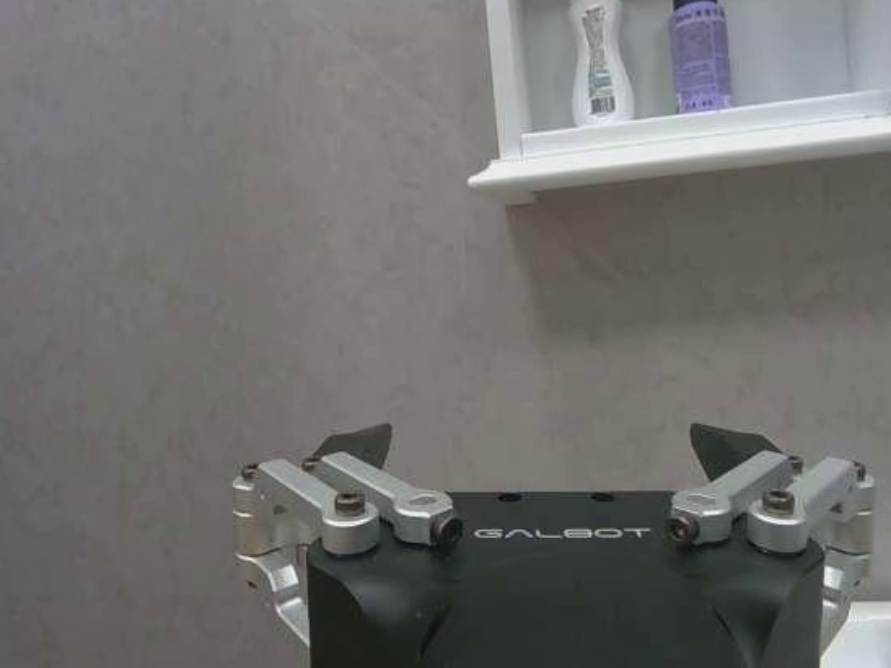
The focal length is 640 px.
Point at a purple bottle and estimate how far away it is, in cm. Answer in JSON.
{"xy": [699, 59], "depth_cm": 49.9}
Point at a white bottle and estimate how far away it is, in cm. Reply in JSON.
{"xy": [601, 100], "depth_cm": 50.8}
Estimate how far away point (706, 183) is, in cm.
55.8
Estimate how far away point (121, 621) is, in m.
0.699
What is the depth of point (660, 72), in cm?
55.5
